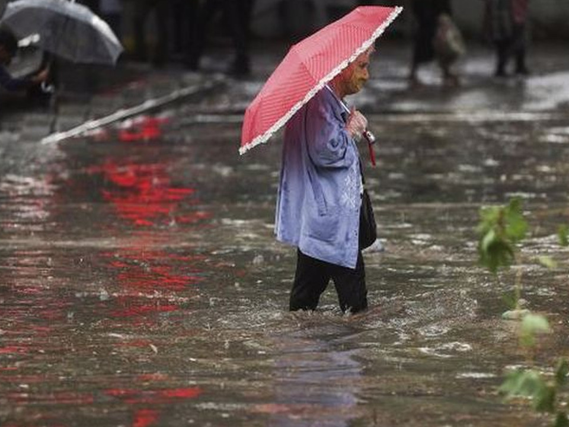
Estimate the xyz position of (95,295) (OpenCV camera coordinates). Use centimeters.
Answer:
(-102, 44, 2246)

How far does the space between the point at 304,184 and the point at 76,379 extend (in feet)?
9.08

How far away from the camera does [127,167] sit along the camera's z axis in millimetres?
37140

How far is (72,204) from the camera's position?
3140cm

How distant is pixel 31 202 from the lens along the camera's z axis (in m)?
31.6

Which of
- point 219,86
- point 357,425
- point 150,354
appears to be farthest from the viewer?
point 219,86

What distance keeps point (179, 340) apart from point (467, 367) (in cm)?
192

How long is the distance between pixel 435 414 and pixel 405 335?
12.3 ft

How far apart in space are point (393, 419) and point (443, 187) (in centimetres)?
1816

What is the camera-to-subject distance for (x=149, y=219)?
2953cm

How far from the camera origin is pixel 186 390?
17.0m

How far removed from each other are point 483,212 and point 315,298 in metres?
7.13

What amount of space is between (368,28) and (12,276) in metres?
4.46

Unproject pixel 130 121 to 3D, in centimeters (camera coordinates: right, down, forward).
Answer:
(-174, -103, 4690)

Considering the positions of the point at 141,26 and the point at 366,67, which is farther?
the point at 141,26

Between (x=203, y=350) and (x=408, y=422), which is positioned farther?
(x=203, y=350)

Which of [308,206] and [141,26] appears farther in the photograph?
[141,26]

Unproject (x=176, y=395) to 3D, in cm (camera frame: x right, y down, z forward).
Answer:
(-44, 74, 1683)

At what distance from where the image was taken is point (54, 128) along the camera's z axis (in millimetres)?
43558

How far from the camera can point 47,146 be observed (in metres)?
41.0

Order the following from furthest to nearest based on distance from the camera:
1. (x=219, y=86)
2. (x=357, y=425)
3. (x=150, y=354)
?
(x=219, y=86)
(x=150, y=354)
(x=357, y=425)

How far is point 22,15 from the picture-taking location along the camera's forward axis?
37.4 m

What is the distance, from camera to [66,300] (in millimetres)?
22026
